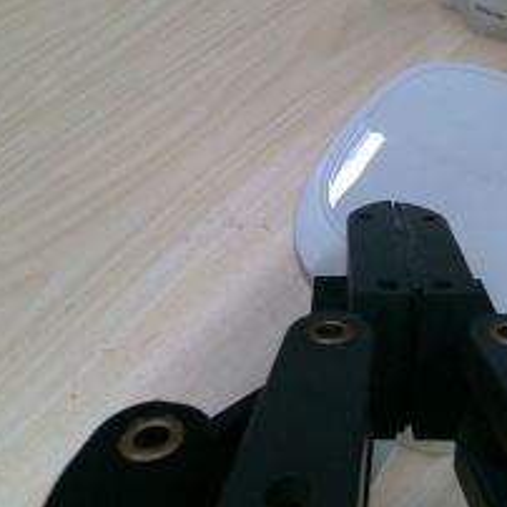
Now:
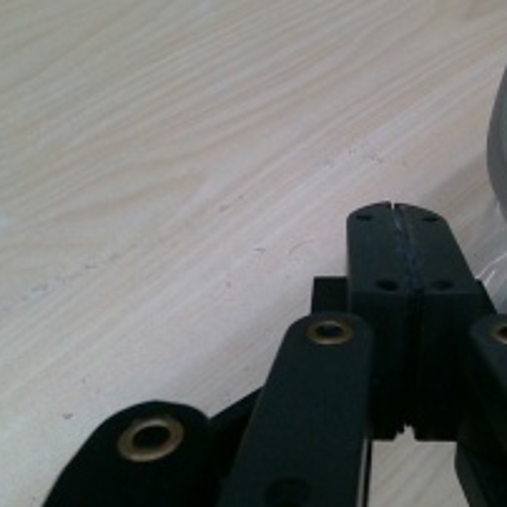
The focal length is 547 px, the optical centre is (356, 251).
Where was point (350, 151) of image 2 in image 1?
[207, 221]
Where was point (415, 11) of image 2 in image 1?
[278, 52]
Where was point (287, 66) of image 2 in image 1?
[139, 134]
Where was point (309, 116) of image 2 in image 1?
[163, 188]
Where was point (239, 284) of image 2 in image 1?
[85, 394]
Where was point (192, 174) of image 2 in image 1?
[34, 274]
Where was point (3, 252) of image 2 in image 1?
out of view
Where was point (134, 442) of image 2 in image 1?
on the gripper
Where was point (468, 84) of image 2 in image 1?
[334, 125]
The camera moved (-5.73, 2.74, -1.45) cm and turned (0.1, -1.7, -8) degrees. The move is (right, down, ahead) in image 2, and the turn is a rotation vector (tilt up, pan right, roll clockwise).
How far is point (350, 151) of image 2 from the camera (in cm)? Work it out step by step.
Same point in image 1: (207, 221)
Lens distortion: small
Without the rotation = (207, 221) rotated by (-0.1, 1.7, 8) degrees = (230, 203)
Shift in x = 230 - 350 = -120 px
Pixels from centre = 230 - 356 = -126 px
Depth = (focal length * move right - pixels from centre * move ahead) / shift = (547 * (-5.73) - (-126) * (-1.45)) / (-120) = (-3134.31 - 182.7) / (-120) = -3317.01 / (-120) = 27.6 cm
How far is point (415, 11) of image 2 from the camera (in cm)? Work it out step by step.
Same point in image 1: (278, 52)
Lens distortion: small
Without the rotation = (278, 52) rotated by (-0.1, 1.7, 8) degrees = (323, 46)
Shift in x = 323 - 415 = -92 px
Pixels from centre = 323 - 356 = -33 px
Depth = (focal length * move right - pixels from centre * move ahead) / shift = (547 * (-5.73) - (-33) * (-1.45)) / (-92) = (-3134.31 - 47.85) / (-92) = -3182.16 / (-92) = 34.6 cm
